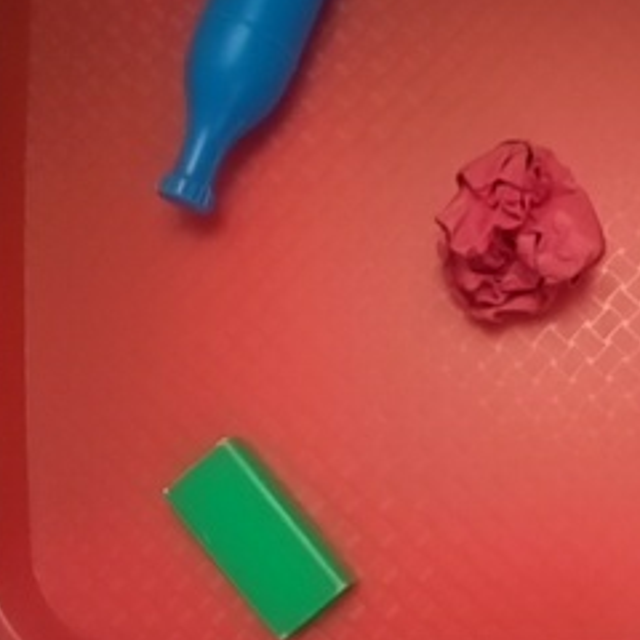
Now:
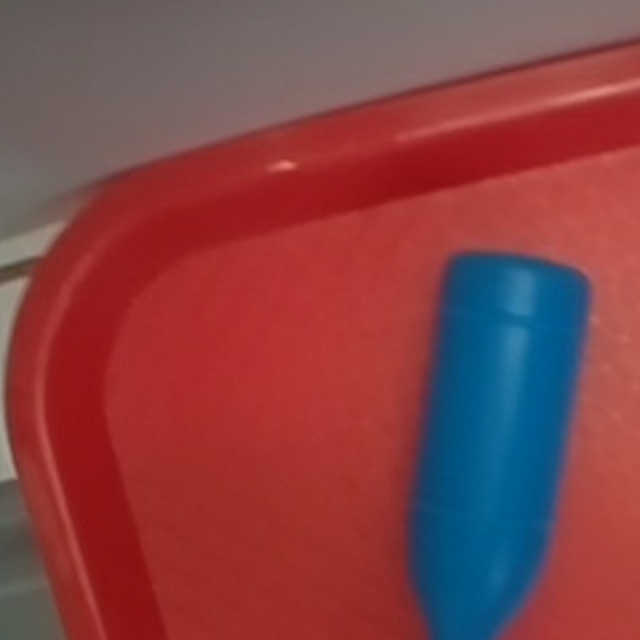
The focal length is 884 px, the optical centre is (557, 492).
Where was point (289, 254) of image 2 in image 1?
out of view
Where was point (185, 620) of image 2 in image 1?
[39, 124]
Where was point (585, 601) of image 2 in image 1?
[318, 147]
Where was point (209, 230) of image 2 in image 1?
out of view
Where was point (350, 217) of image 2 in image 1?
out of view
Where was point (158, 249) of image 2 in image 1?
out of view
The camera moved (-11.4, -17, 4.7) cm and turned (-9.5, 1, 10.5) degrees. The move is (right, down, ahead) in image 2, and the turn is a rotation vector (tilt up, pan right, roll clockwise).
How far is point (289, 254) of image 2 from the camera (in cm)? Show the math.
Match in image 1: out of view, so can't triangulate
Estimated depth ≈ 20.7 cm
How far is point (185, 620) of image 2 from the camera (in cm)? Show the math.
Match in image 1: (39, 124)
Lens distortion: too large to triangulate
Estimated depth ≈ 21.8 cm
